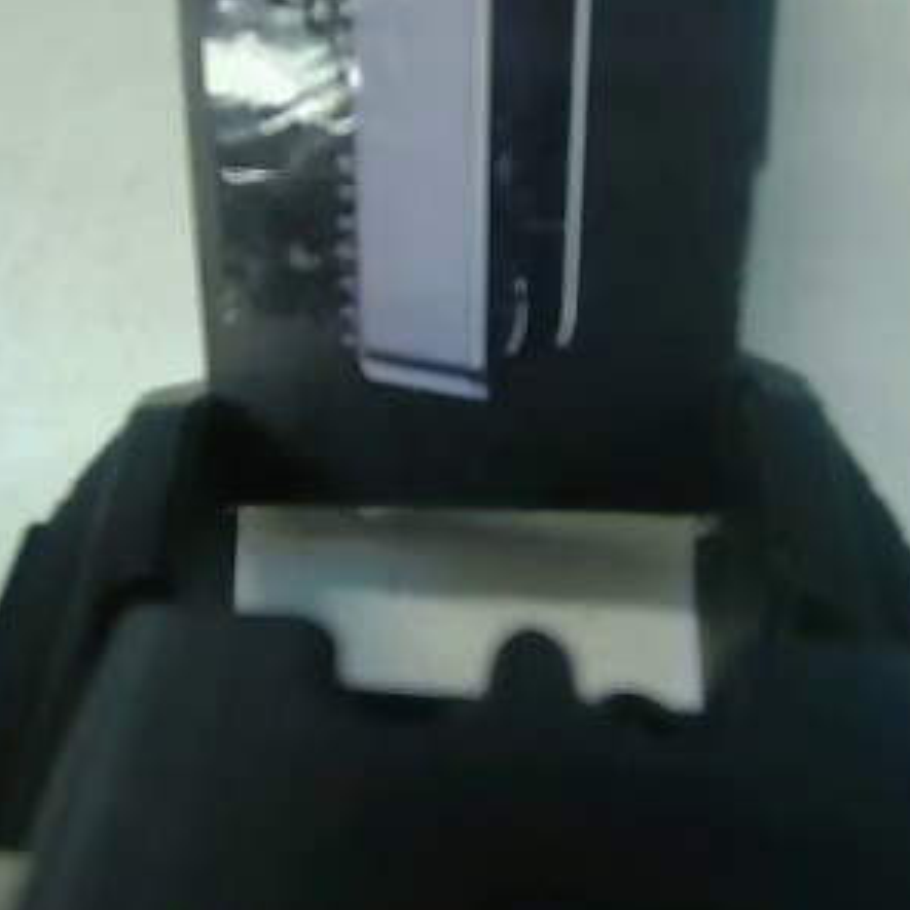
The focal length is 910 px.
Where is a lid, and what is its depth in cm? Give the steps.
Position in the image: (482, 57)
Opposite edges: (192, 112), (763, 112)
Size in the image = 763 - 192 = 571 px
True size: about 6.2 cm
Depth = focal length * true size / size in the image = 910 * 6.2 / 571 = 9.9 cm
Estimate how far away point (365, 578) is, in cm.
12.5
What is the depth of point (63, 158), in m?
0.14
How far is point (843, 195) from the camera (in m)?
0.13
